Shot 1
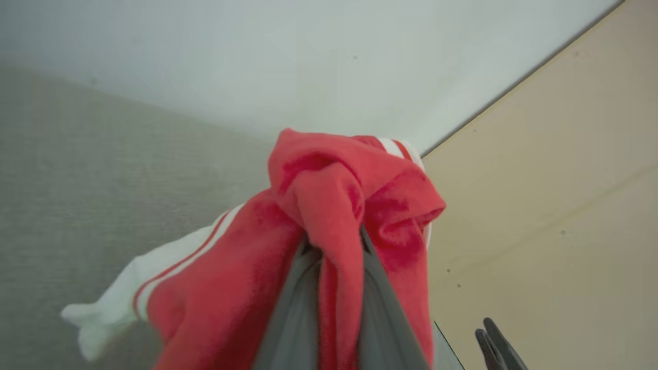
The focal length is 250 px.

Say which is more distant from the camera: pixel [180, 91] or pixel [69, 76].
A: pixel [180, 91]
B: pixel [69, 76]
A
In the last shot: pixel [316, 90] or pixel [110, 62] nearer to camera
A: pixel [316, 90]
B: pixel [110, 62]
B
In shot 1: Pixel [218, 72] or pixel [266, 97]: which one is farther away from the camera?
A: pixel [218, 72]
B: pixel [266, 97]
B
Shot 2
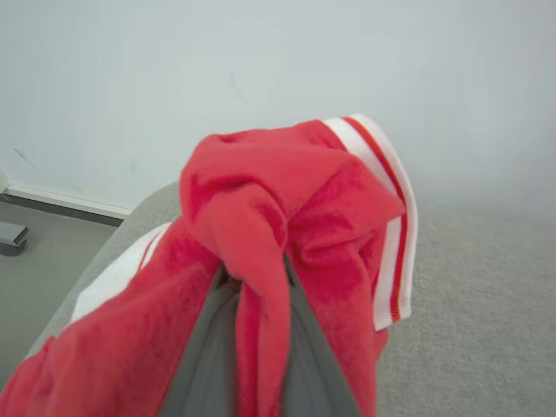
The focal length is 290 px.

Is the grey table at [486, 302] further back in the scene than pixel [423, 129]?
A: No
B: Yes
A
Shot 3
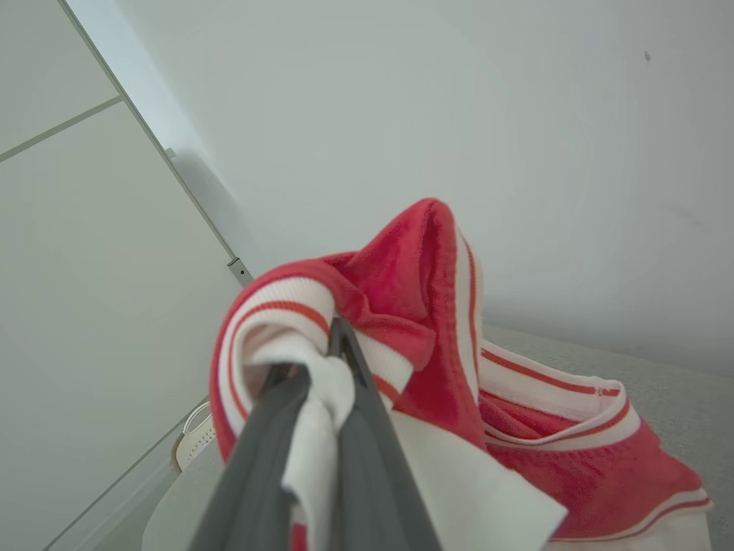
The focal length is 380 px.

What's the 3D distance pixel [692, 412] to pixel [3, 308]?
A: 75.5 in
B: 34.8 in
B
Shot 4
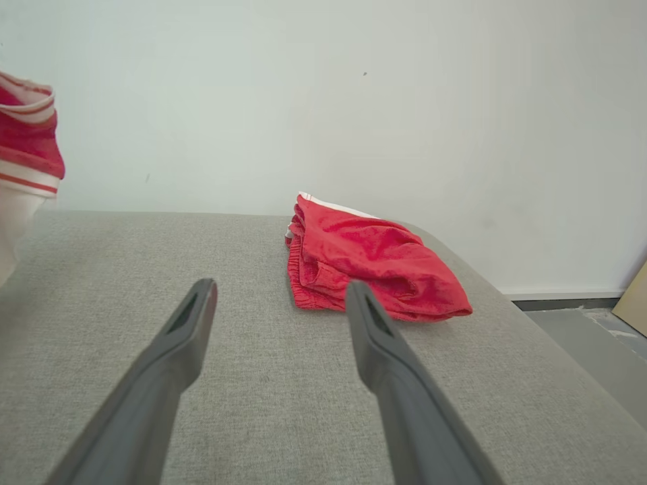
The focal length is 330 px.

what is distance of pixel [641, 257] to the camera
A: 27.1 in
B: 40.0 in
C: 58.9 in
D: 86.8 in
B
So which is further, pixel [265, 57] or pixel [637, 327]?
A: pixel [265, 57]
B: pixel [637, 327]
B
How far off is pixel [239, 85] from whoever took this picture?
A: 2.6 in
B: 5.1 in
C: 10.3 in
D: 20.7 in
D
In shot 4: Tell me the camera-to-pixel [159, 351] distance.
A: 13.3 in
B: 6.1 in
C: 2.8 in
C
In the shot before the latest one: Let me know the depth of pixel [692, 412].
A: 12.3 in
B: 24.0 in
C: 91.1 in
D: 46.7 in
A
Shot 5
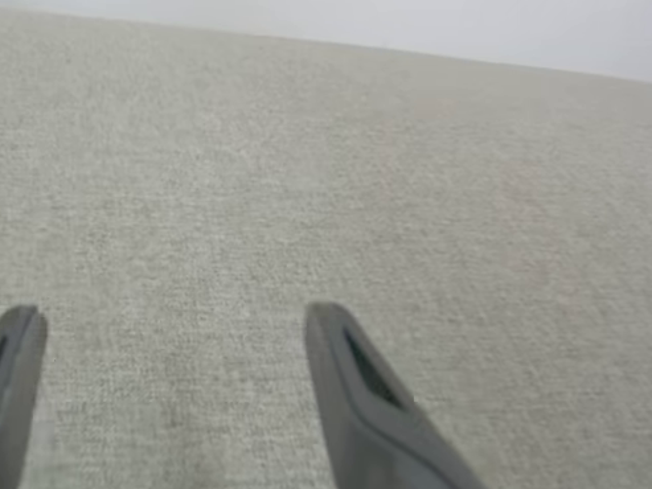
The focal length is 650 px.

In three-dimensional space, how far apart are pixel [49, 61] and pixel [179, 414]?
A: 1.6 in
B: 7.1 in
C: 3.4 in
B
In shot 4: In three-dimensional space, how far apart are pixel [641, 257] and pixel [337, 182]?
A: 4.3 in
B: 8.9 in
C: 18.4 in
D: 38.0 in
D
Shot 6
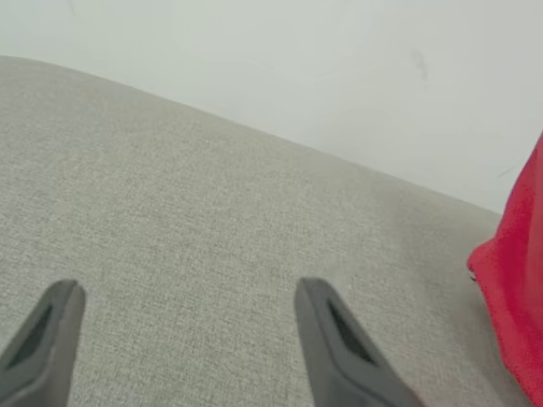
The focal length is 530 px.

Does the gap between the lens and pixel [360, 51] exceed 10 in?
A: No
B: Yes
B
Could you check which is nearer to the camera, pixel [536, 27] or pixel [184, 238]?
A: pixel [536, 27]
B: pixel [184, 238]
B
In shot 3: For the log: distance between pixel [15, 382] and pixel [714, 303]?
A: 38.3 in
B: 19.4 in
A
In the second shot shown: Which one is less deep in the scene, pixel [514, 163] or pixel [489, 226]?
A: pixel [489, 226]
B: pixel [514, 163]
A
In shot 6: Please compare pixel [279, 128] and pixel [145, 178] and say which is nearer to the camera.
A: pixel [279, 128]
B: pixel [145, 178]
B
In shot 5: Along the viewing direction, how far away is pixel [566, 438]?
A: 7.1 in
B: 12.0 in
A
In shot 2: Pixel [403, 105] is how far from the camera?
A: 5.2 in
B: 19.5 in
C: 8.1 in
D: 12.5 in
D
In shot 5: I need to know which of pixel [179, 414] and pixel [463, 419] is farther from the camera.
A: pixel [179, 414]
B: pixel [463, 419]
B
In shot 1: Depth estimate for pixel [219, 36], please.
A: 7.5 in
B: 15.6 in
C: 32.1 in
B
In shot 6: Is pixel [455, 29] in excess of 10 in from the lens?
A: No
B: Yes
B
